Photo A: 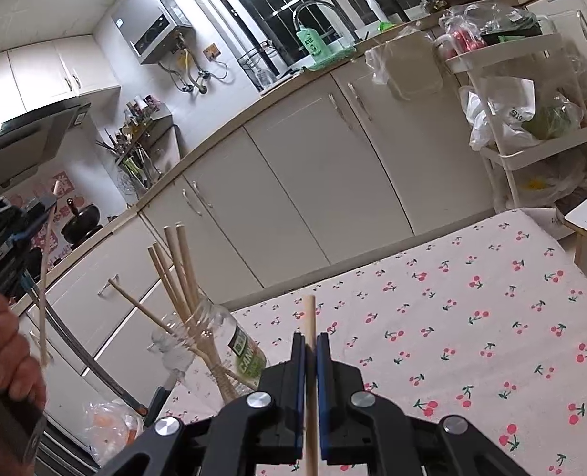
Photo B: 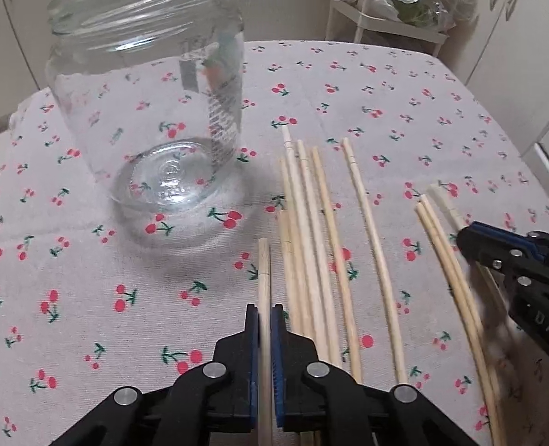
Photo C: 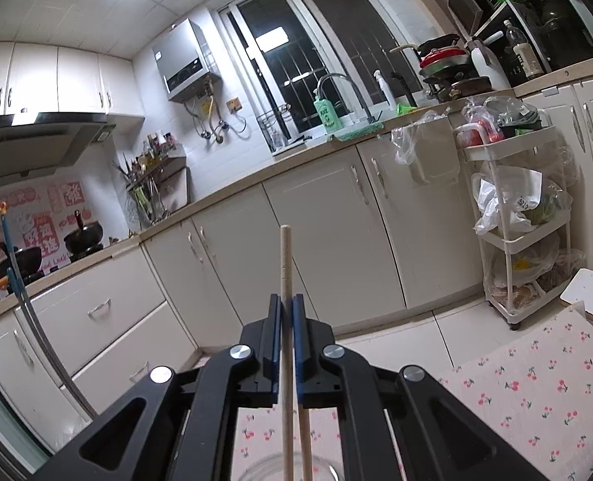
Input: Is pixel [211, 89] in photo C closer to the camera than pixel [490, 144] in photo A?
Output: nope
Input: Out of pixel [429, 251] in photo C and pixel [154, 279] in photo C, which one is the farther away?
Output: pixel [154, 279] in photo C
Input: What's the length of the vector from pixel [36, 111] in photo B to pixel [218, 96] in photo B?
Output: 10 inches
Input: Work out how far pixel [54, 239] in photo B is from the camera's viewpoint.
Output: 5 inches
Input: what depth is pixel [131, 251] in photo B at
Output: 6 inches
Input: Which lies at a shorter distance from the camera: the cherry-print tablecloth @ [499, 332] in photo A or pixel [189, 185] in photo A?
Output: the cherry-print tablecloth @ [499, 332] in photo A
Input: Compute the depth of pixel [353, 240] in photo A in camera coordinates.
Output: 45 inches
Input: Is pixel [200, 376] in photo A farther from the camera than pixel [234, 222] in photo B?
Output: yep
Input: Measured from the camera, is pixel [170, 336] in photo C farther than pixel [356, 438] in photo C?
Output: yep
